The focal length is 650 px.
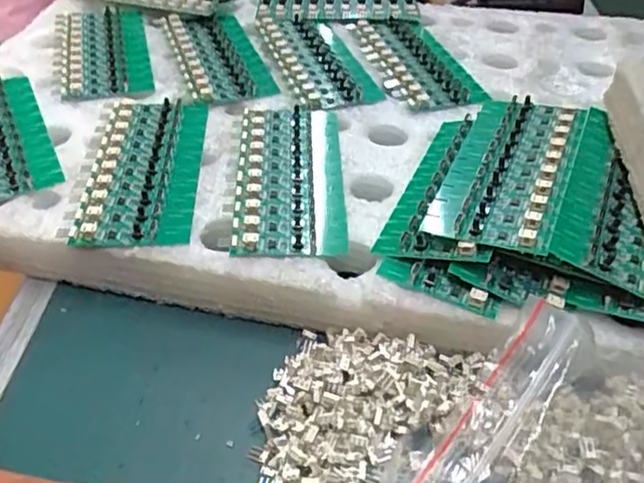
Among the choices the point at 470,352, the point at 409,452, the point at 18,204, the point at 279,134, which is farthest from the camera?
the point at 279,134

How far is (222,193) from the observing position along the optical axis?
37.4 cm

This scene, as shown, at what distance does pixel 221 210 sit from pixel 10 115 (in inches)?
6.76

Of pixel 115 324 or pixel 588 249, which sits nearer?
pixel 588 249

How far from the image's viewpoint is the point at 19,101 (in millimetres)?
445

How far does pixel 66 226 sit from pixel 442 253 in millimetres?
197

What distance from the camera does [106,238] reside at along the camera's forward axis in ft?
1.128

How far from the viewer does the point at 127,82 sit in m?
0.459

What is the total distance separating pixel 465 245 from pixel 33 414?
22.1 cm

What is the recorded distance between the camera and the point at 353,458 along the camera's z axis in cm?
28.2

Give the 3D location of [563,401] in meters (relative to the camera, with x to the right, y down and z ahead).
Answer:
(0.113, 0.075, 0.304)

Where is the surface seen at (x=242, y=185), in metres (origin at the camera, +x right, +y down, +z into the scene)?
(-0.046, -0.032, 0.373)

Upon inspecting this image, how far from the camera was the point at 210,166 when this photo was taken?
395 mm

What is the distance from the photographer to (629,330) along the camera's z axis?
303mm

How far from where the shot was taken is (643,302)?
0.983 feet

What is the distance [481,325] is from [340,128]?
180mm

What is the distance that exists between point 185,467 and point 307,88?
0.893 feet

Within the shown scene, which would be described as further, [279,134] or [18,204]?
[279,134]

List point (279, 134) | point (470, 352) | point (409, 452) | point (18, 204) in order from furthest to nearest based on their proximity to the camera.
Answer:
point (279, 134) → point (18, 204) → point (470, 352) → point (409, 452)

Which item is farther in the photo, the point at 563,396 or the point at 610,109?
the point at 610,109

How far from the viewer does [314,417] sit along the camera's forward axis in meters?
0.297

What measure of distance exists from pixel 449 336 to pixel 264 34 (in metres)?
0.314

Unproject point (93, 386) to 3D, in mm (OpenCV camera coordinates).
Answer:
(-113, 71, 323)
